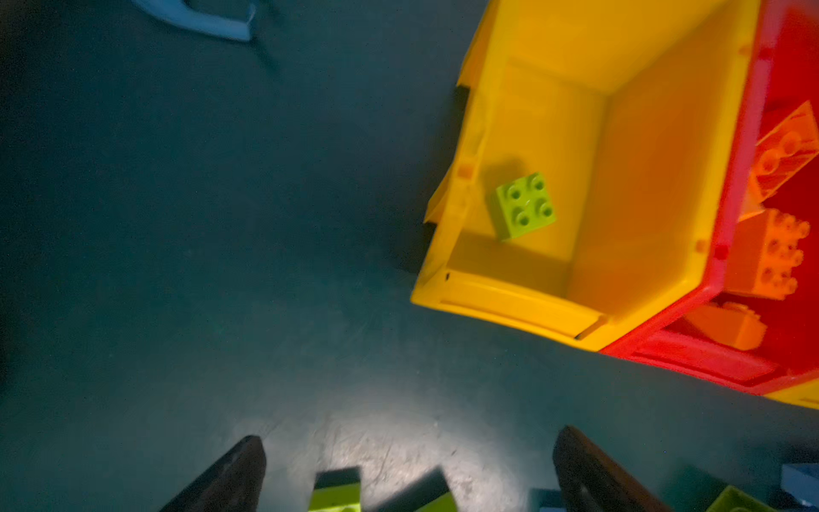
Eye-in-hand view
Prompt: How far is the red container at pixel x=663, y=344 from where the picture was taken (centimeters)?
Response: 16.9

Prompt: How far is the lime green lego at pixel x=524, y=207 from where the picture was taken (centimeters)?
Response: 18.1

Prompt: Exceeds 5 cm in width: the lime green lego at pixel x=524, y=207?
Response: no

